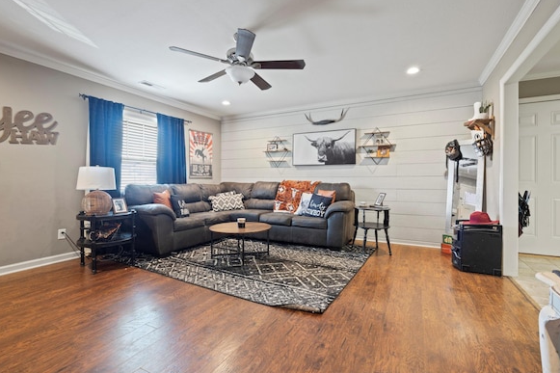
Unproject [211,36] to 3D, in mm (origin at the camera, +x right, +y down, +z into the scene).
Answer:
(-707, -1562, 2674)

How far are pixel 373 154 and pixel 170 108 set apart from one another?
152 inches

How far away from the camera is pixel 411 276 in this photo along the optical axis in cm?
280

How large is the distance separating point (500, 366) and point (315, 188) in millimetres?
3380

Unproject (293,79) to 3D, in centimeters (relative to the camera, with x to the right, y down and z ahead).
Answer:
(21, -159, 380)

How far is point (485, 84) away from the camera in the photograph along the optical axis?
3.52 metres

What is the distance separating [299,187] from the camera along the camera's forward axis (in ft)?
15.7

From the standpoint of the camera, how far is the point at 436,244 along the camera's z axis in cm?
399

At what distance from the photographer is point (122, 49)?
9.81ft

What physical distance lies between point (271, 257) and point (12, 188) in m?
3.13

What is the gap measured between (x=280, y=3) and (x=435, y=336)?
110 inches

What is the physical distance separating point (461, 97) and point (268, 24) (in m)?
3.21

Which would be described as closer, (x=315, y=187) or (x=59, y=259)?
(x=59, y=259)

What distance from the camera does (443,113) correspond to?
396 cm

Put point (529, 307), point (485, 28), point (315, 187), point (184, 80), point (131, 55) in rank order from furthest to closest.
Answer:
point (315, 187), point (184, 80), point (131, 55), point (485, 28), point (529, 307)

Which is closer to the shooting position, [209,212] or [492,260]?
[492,260]

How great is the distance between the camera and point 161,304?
2213mm

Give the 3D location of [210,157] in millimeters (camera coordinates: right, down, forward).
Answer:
(-1548, -651, 5788)

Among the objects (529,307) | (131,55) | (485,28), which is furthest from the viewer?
(131,55)

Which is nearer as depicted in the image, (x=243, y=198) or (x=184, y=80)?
(x=184, y=80)

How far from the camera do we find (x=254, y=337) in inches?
67.5

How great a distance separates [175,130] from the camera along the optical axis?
4903 mm

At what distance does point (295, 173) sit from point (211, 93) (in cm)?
215
